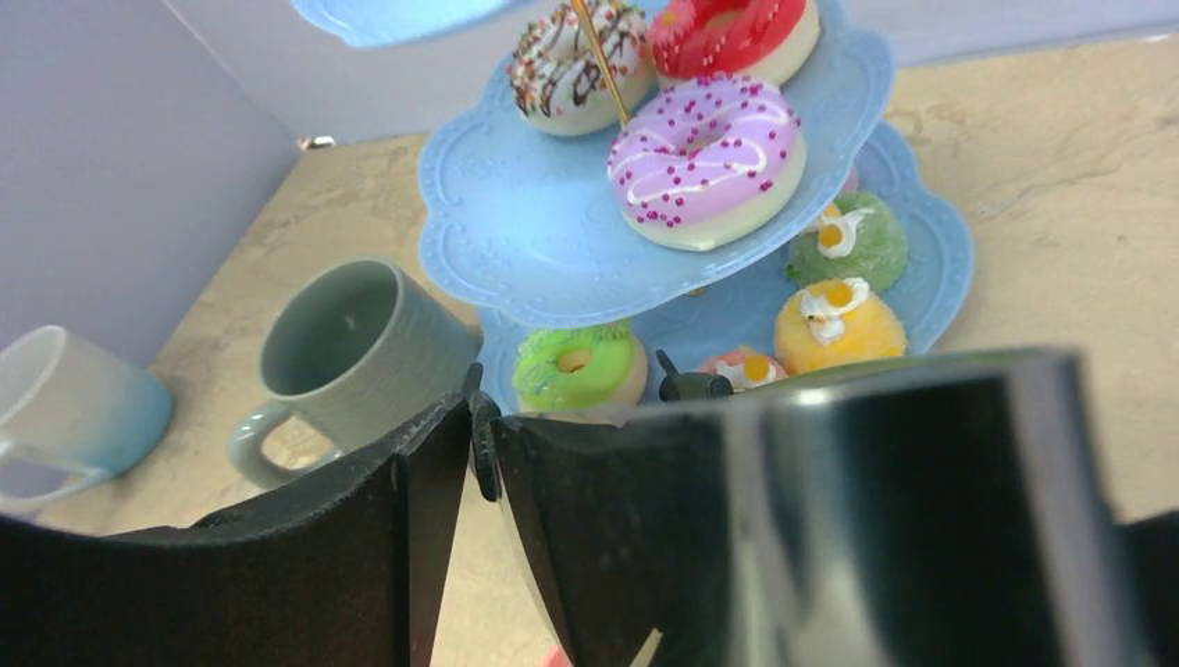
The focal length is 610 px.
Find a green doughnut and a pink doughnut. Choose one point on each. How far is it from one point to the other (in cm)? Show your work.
Green doughnut: at (577, 366), depth ≈ 29.3 cm
Pink doughnut: at (709, 156), depth ≈ 19.2 cm
Difference in the image plane ≈ 8.4 cm
Depth difference = 29.3 - 19.2 = 10.1 cm
Straight-line distance = √(difference in the image plane² + depth difference²) = √(8.4² + 10.1²) = 13.1 cm
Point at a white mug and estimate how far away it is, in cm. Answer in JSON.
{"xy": [70, 403], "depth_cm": 39.9}
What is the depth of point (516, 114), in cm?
30.0
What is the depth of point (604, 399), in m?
0.285
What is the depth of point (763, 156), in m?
0.188
